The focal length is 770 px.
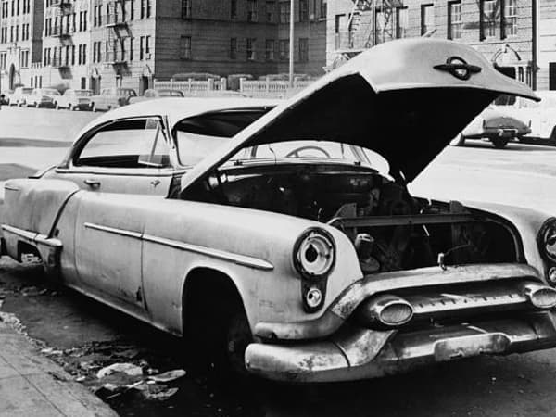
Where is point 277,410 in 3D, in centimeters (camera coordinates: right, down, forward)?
(0, 102, 393)

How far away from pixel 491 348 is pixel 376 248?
2.99 ft

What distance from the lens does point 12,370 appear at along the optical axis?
13.7ft

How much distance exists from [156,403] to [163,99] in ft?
7.67

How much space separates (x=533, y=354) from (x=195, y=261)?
2.28 m

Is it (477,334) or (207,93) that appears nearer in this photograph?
(477,334)

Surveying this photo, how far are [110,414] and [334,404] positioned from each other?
1.13 metres

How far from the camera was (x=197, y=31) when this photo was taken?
6517cm

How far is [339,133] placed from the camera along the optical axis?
4.87 metres

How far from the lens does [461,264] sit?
4.33 meters

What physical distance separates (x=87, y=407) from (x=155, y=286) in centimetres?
99

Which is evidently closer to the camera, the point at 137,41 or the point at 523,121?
the point at 523,121

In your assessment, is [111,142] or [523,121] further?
[523,121]

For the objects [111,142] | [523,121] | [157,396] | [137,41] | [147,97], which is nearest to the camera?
[157,396]

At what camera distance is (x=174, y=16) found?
6396cm

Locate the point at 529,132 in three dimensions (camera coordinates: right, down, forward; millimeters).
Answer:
(7578, -2303, 23161)

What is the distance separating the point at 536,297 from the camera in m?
3.99

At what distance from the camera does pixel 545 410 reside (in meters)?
3.90

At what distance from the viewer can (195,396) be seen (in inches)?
164

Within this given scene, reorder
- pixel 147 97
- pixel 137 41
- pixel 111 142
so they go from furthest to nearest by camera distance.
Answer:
1. pixel 137 41
2. pixel 147 97
3. pixel 111 142

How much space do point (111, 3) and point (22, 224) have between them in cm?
6612

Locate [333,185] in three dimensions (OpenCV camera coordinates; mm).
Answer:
(356, -147, 4997)

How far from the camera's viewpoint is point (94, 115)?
46.7 meters
